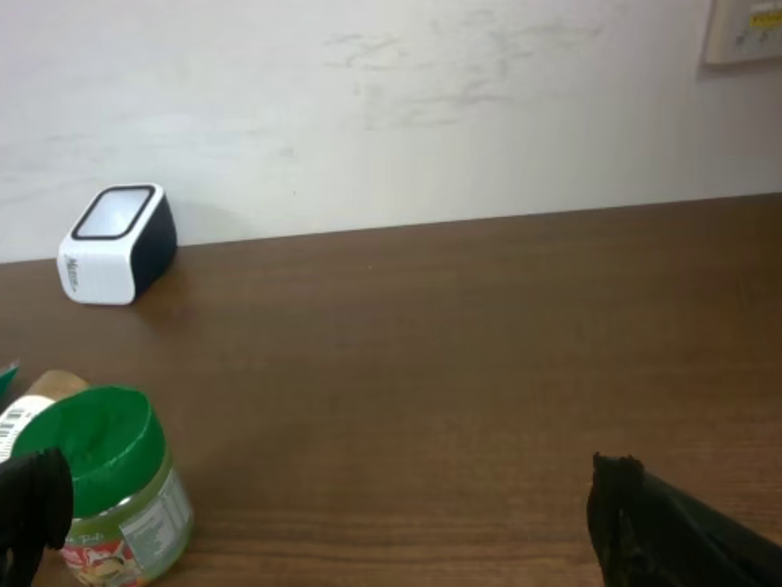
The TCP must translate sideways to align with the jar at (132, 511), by 0.084 m to the left.
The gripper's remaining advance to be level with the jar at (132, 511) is 0.106 m.
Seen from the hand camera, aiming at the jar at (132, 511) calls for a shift down.
